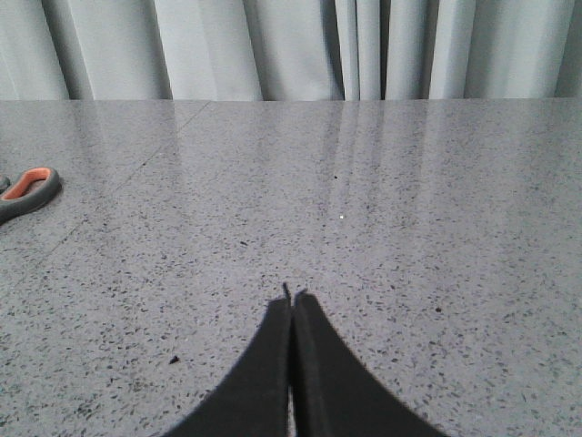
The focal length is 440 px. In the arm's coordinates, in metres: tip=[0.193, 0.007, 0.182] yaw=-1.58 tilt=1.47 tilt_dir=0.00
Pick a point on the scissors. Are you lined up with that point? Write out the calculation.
Scissors: pixel (37, 186)
Spot straight below the gripper: below the picture
Offset right in the picture: about -0.220 m
Offset up in the picture: about 0.261 m
Picture right, in the arm's axes = (cos(yaw), sin(yaw)) = (cos(-1.58), sin(-1.58)) = (-0.009, -1.000)
Picture up, in the arm's axes = (-sin(yaw), cos(yaw)) = (1.000, -0.009)
Move = offset right * picture right + offset up * picture up = -0.220 * (-0.009, -1.000) + 0.261 * (1.000, -0.009) = (0.263, 0.218) m
Target = tip + move = (0.193, 0.007) + (0.263, 0.218) = (0.456, 0.225) m
Distance to move = sqrt(0.263^2 + 0.218^2) = 0.342 m
Lined up (within 0.02 m)? 0.342 >= 0.02, so no
